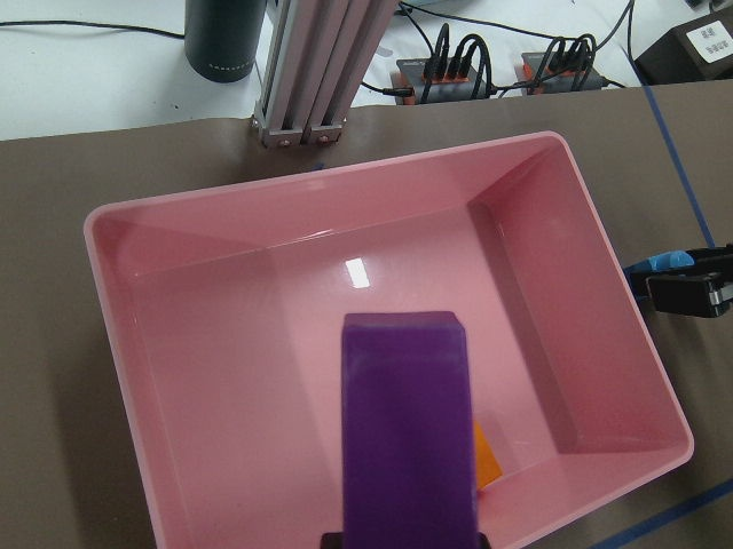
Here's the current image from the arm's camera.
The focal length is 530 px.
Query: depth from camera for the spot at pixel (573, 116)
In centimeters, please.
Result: 54
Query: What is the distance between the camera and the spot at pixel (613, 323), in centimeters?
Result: 38
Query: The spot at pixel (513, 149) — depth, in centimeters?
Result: 39
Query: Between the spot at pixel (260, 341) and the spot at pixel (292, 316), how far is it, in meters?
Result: 0.03
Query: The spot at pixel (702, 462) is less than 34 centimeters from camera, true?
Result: no
